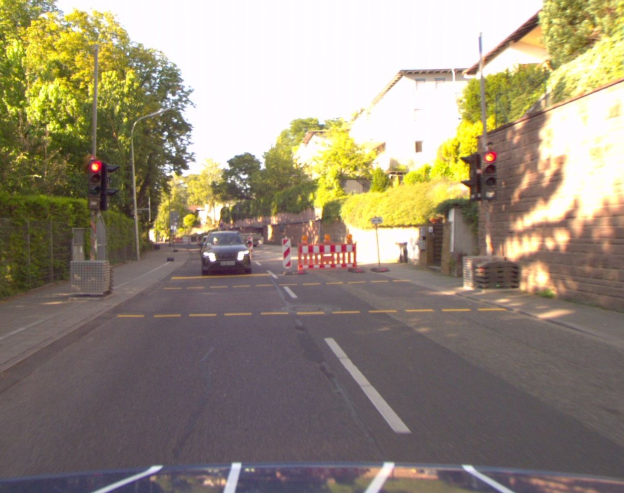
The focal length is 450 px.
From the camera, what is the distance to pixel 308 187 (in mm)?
41387

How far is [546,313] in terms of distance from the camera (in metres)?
9.15

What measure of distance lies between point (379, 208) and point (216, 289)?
12302 millimetres

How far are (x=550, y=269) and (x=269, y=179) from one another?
147 feet

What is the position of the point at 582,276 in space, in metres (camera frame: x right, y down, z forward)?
(4.76, 0.53, 9.20)

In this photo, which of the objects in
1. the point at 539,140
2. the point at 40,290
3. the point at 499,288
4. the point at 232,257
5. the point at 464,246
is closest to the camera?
the point at 539,140

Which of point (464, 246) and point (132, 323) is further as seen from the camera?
point (464, 246)

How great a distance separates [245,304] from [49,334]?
436 centimetres

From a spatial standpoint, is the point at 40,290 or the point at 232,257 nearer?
the point at 40,290

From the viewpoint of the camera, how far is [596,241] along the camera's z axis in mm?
8953

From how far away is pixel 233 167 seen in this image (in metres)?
73.9

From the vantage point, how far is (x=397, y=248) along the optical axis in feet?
66.5

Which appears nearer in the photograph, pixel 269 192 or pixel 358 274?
pixel 358 274

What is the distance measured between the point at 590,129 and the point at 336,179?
26895mm

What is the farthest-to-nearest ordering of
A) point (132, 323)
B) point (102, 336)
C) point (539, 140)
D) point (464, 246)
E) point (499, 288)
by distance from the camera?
point (464, 246), point (499, 288), point (539, 140), point (132, 323), point (102, 336)

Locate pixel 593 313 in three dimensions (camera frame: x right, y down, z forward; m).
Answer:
(4.81, 1.17, 8.99)

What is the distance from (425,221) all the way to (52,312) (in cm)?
1342

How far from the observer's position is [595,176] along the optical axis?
8.90 m

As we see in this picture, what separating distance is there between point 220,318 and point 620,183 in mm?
7201

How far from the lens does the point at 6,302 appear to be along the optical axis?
942 cm

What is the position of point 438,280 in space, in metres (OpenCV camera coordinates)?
(3.52, 1.01, 14.13)

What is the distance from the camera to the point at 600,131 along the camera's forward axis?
28.7 feet

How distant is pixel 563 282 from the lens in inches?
384
